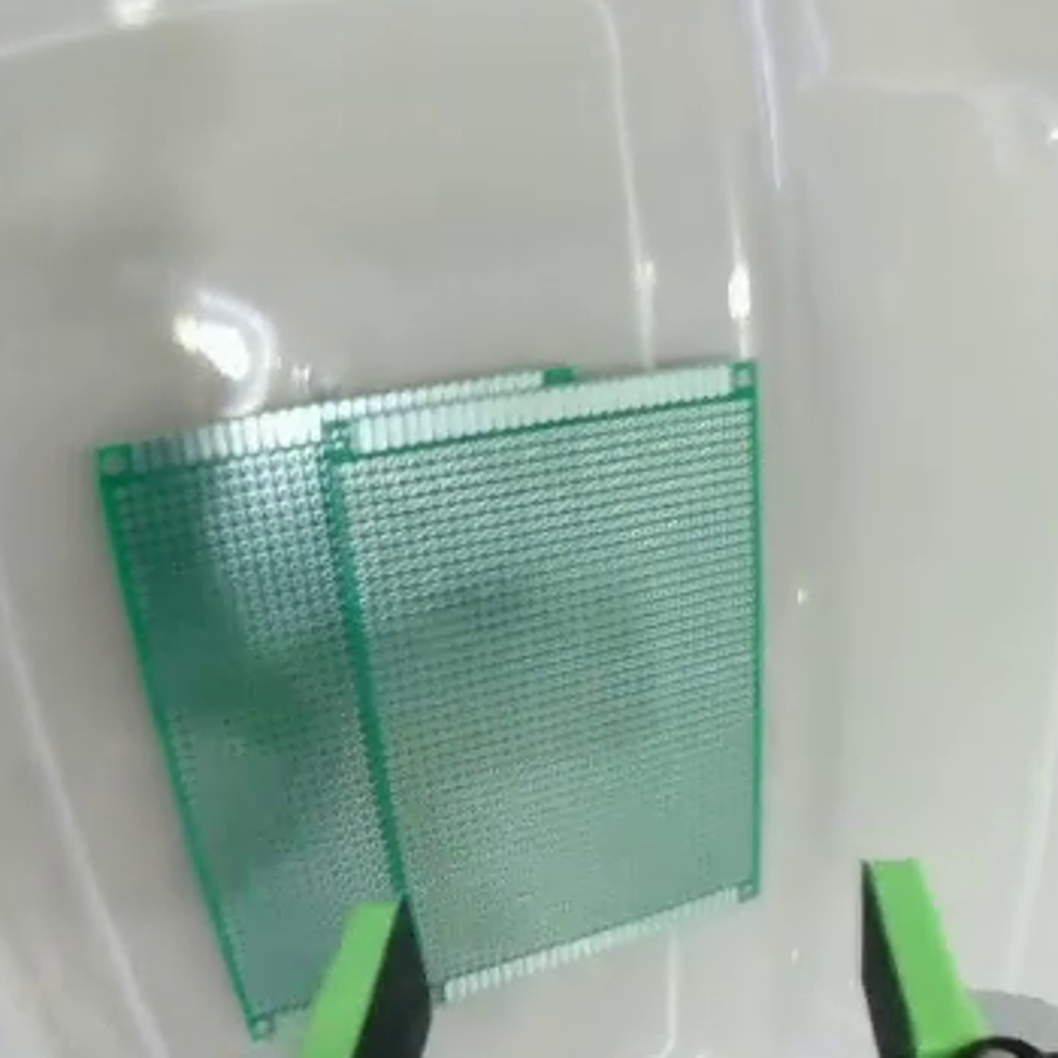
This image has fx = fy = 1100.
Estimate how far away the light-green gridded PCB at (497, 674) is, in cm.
21.1
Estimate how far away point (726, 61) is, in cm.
17.8
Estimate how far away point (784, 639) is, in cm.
22.3
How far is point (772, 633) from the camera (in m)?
0.22
